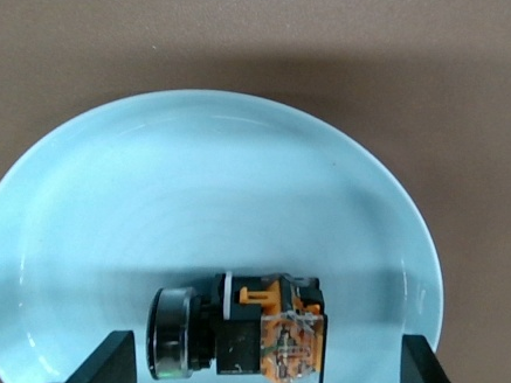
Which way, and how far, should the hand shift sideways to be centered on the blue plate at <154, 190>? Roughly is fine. left by 5 centimeters
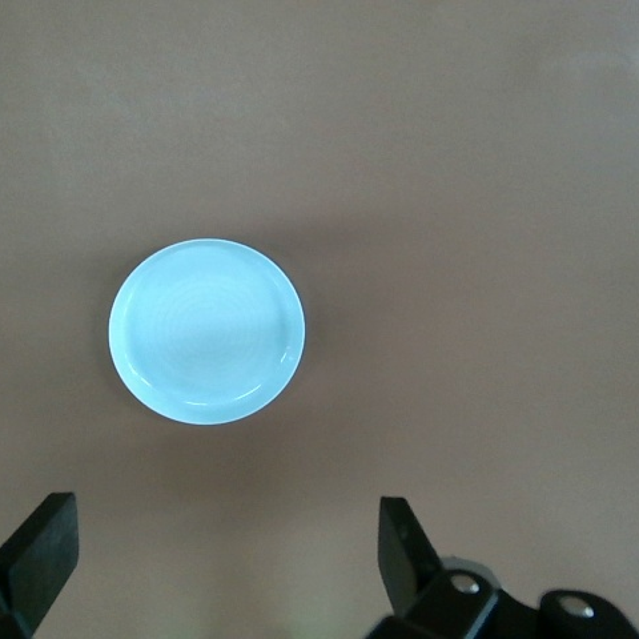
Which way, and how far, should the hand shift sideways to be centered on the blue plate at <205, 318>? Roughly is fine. left by 5 centimeters
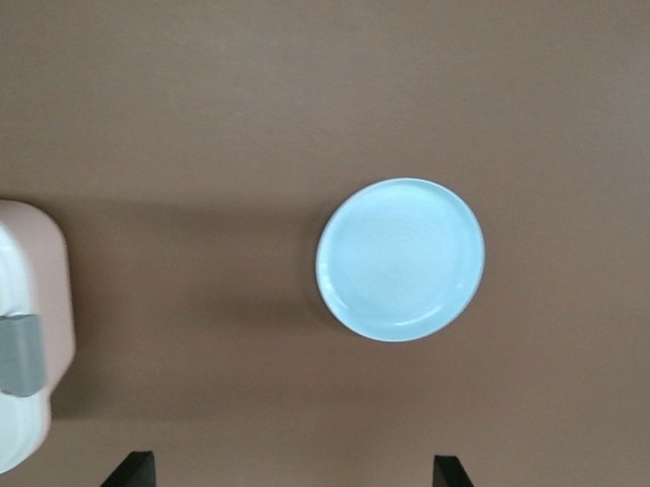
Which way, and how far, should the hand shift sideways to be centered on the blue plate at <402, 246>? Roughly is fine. right by 9 centimeters
